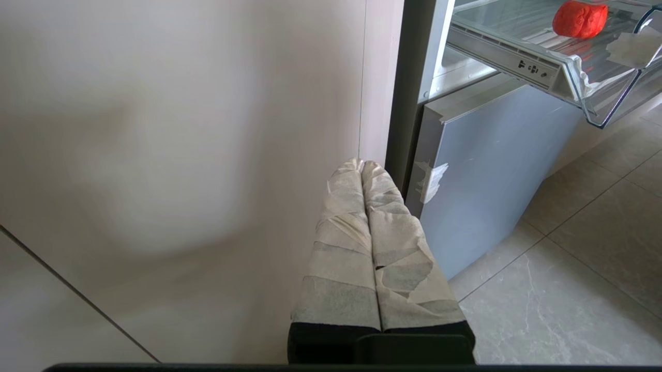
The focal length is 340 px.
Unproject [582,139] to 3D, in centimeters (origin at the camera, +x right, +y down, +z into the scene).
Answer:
(102.3, -20.3, 138.7)

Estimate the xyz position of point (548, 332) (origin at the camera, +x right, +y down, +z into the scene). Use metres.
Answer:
(0.703, 0.466, 1.096)

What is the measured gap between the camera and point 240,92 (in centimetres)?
39.5

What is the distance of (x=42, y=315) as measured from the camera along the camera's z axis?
421mm

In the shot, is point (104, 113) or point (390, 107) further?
point (390, 107)

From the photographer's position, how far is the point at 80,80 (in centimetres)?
30.0

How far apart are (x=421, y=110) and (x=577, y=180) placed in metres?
1.316

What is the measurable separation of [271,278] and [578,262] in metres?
1.190

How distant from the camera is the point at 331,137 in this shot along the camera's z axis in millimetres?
533

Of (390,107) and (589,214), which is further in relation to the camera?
(589,214)

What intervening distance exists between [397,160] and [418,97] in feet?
0.480

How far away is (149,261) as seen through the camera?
46.8cm

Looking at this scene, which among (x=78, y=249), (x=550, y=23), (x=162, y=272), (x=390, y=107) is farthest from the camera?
(x=550, y=23)

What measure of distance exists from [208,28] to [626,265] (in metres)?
1.579

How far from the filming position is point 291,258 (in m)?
0.672

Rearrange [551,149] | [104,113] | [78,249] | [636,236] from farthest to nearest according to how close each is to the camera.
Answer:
[636,236] → [551,149] → [78,249] → [104,113]

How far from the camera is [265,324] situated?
0.779 metres

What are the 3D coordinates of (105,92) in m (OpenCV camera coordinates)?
(-0.210, -0.090, 0.315)

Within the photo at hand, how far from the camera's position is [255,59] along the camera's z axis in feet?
1.253

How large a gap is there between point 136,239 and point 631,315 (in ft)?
4.832

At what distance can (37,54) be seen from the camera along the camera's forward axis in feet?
0.897

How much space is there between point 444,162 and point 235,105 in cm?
38.6

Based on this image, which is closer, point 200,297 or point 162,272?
point 162,272
